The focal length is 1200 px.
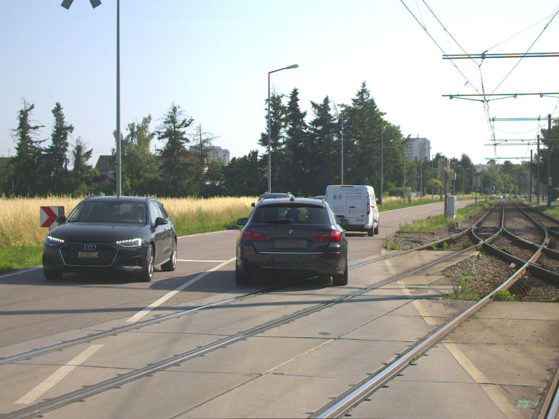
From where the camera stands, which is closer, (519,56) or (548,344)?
(548,344)

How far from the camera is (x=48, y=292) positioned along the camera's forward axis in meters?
17.6

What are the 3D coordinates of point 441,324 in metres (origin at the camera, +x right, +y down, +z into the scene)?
(1.91, 1.35, 14.15)

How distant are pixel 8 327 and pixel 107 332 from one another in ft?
3.75

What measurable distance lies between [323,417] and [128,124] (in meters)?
29.1

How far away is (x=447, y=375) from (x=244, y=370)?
5.81 feet

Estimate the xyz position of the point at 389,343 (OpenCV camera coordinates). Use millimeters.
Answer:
(1122, 1362, 12226)

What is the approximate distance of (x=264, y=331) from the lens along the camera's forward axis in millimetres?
13258

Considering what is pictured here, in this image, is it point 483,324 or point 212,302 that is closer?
point 483,324

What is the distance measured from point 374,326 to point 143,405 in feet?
18.3

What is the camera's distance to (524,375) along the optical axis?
1005 cm

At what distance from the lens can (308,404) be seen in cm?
871

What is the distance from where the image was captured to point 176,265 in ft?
78.0

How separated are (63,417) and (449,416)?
264cm

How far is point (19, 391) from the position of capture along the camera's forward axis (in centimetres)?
923

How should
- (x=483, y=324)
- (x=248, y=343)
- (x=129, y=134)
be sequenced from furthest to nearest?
(x=129, y=134)
(x=483, y=324)
(x=248, y=343)

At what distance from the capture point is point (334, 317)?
48.1ft

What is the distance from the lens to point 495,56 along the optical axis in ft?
164

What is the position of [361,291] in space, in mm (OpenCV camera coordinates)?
(1285, 1274, 18706)

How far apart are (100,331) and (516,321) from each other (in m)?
4.98

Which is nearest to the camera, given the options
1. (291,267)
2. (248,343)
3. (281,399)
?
(281,399)

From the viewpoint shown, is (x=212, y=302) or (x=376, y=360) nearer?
(x=376, y=360)

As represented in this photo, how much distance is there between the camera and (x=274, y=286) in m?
19.4
